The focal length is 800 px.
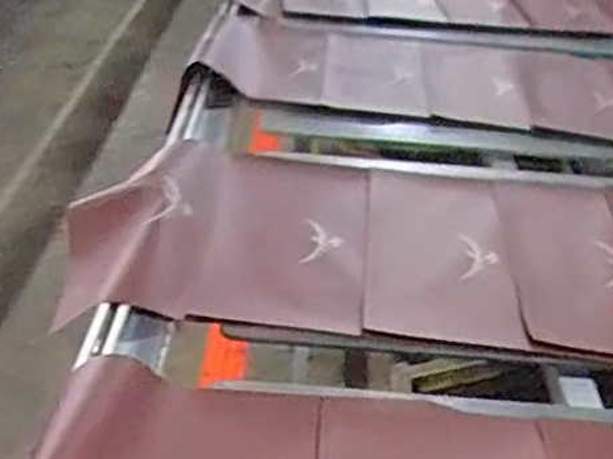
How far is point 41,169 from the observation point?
2764 millimetres

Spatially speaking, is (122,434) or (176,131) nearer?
(122,434)

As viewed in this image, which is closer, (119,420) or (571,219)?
(119,420)

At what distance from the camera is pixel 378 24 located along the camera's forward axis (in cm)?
139.1

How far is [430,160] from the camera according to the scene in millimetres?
1193

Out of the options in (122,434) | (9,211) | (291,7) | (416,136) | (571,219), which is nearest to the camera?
(122,434)

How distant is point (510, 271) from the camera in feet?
3.218

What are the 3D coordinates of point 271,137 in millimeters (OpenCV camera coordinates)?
(-56, -148, 1291)

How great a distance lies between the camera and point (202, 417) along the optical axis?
75.1 centimetres

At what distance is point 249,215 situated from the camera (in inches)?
39.52

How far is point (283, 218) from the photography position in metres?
1.021

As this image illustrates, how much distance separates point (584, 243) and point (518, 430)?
0.348m

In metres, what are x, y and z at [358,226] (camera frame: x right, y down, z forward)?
(0.068, -0.004, 1.043)

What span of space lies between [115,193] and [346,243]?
299 millimetres

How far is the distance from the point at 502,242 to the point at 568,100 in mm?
391

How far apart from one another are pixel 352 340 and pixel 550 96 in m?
0.634

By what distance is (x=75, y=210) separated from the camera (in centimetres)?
99.4

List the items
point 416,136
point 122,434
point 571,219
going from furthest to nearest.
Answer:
1. point 416,136
2. point 571,219
3. point 122,434

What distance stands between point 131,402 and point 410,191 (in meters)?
0.544

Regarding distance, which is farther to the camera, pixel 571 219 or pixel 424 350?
pixel 571 219

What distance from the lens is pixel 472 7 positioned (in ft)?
5.581

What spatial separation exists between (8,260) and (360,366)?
1.523 metres

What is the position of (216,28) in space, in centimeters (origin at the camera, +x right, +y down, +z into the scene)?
(-16.6, -36.9, 146.6)
